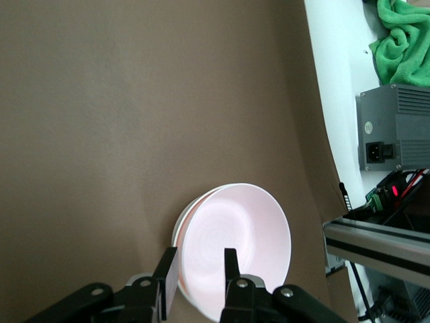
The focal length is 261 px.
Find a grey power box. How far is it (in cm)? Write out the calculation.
Location: (396, 128)
Edges: (392, 84), (392, 171)
Span in the image = 171 − 84 = 87 px
True span ≈ 11.7 cm
Depth = focal length × true span / span in the image = 261 × 11.7 / 87 = 35.1 cm
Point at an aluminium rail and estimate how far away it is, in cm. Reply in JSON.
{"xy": [376, 246], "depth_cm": 26.9}
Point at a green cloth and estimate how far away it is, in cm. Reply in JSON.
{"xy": [404, 34], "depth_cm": 40.0}
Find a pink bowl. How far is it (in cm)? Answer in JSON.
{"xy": [235, 242], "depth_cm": 26.7}
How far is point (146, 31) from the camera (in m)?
0.251
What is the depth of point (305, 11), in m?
0.335
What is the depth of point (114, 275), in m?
0.235
